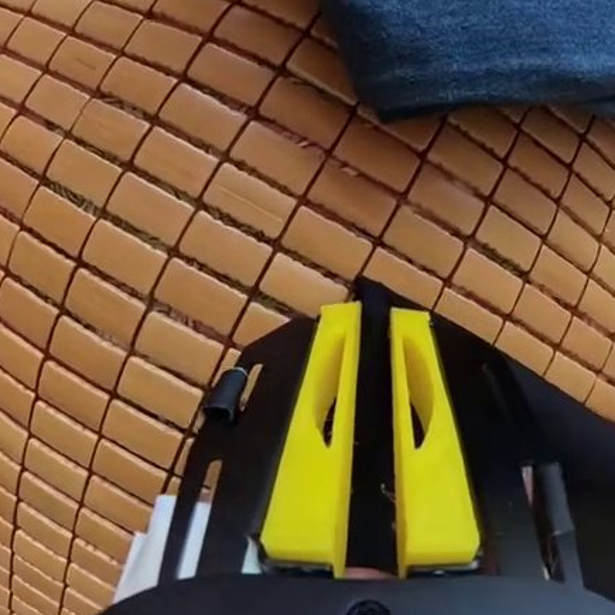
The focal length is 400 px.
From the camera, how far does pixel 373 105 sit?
0.484 ft

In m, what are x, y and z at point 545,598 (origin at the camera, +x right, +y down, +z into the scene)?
(0.032, 0.042, 0.041)

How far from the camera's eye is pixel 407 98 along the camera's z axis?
0.14 metres

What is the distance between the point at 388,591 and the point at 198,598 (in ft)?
0.09

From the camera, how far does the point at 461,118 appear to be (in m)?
0.17

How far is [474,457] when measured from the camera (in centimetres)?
7.1

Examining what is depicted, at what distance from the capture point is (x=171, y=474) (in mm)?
184

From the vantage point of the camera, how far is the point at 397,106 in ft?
0.47

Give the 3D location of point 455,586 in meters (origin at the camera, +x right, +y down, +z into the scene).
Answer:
(0.020, 0.040, 0.047)

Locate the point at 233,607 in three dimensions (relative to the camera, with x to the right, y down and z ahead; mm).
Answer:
(-12, 43, 48)

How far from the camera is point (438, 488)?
66mm

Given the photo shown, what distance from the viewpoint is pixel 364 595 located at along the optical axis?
1.88 inches

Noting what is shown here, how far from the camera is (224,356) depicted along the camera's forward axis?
0.18 meters
